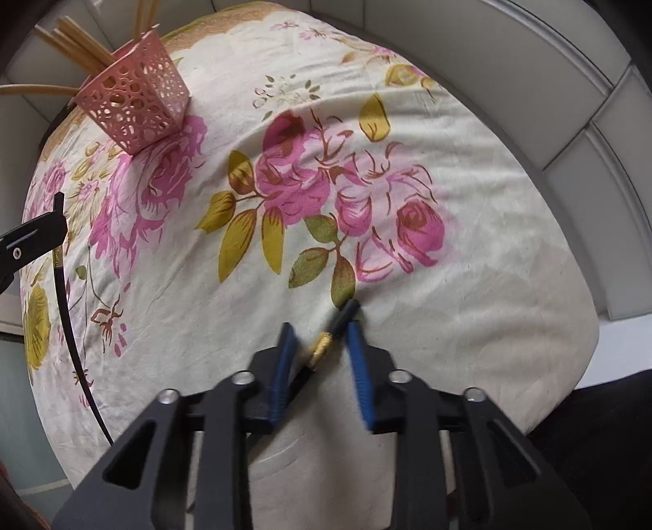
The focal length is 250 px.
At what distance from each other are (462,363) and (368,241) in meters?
0.088

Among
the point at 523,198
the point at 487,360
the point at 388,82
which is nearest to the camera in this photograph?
the point at 487,360

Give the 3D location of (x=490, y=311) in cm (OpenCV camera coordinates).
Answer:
(9.9, 2.5, 12.2)

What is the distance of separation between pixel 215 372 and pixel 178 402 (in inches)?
2.70

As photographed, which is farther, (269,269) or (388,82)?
(388,82)

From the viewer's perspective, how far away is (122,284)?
0.482ft

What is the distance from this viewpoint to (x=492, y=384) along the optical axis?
11.0 cm

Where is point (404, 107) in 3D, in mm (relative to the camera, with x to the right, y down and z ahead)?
(65, -129, 161)

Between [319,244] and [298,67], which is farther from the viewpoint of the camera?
[298,67]

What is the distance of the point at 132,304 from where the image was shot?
0.466ft

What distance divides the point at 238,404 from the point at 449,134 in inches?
8.22

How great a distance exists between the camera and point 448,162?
0.484 feet

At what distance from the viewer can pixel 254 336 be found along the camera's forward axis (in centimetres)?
13.1

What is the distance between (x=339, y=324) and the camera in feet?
0.415

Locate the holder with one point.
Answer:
(135,106)

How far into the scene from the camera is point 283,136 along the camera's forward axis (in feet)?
0.539

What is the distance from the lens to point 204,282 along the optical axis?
141 mm

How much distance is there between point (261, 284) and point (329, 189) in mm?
71
